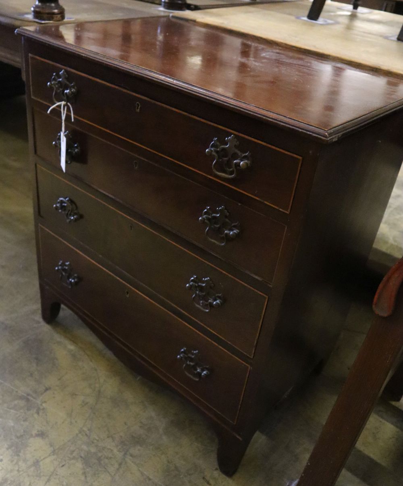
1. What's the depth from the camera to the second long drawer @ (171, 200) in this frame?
150 centimeters
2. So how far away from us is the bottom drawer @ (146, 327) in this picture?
172 centimeters
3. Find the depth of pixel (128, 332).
179 centimeters
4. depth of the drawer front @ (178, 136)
142 centimeters
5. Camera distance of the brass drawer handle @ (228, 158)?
135 centimeters
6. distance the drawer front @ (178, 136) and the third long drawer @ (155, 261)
31 centimeters
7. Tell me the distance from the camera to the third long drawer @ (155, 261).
160 centimeters
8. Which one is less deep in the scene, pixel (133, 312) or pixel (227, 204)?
pixel (227, 204)
